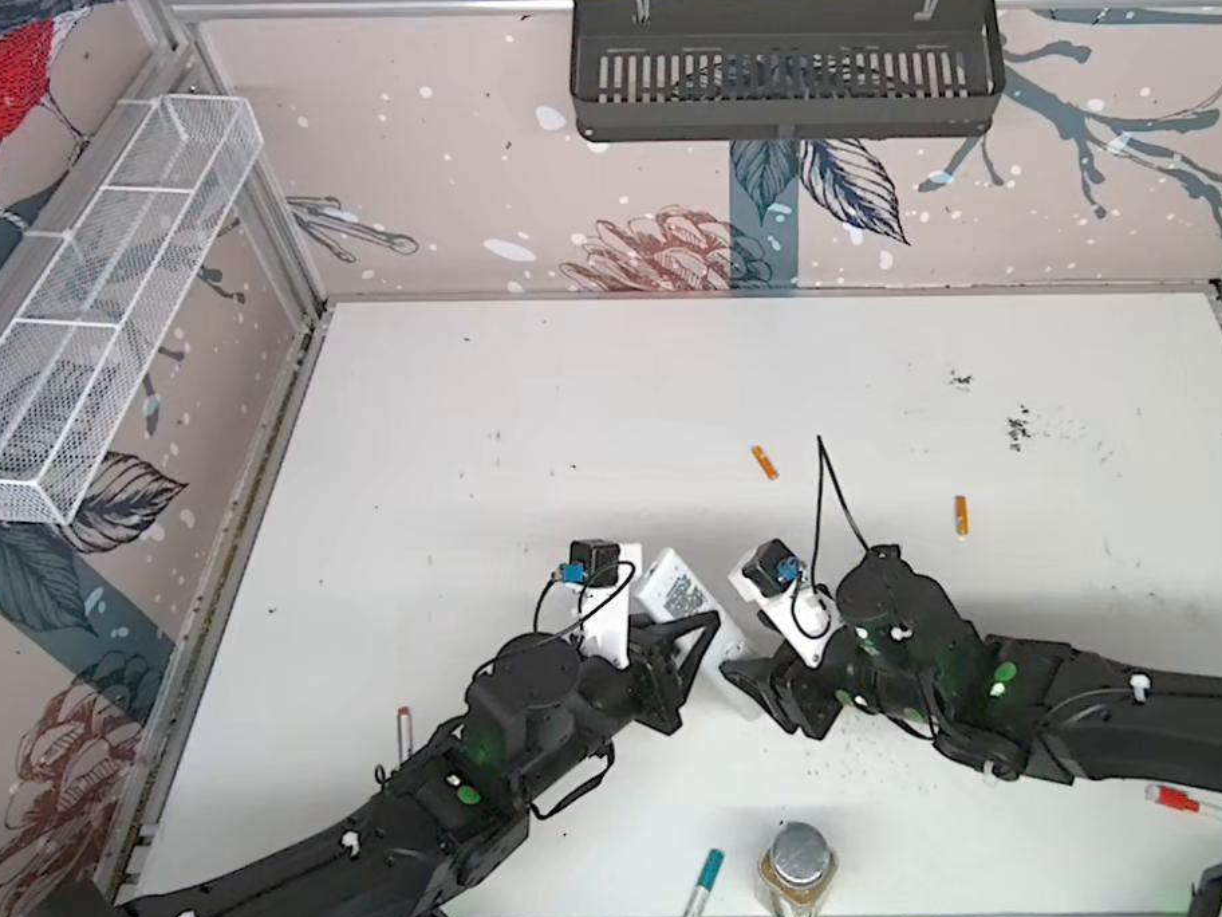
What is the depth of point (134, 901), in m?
0.471
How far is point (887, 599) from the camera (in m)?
0.635
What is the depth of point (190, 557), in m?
1.049
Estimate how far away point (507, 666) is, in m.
0.632
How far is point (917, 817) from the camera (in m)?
0.843
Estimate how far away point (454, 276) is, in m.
1.276
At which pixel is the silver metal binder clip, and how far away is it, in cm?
(799, 862), 70.7 cm
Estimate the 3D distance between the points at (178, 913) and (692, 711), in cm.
49.0
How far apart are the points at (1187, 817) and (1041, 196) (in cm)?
70.2
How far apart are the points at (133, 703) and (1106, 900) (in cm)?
89.4
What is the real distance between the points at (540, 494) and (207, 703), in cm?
37.0
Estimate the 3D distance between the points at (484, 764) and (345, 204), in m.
0.804
